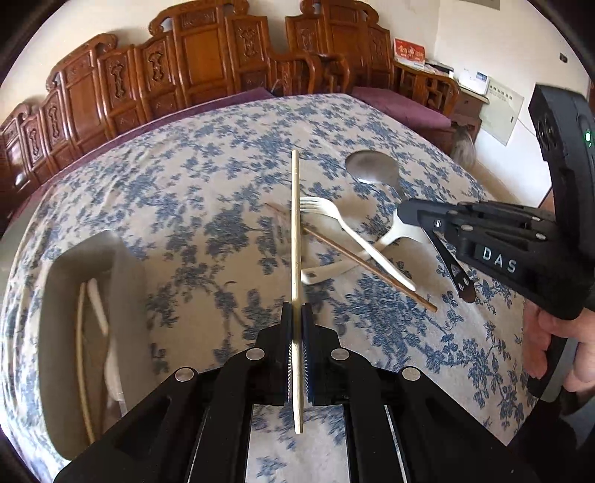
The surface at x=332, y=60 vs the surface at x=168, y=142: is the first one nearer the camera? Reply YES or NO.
NO.

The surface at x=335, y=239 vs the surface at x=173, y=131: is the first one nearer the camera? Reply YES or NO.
YES.

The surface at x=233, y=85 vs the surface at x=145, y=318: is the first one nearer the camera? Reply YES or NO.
NO.

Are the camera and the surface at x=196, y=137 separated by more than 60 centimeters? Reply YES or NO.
NO.

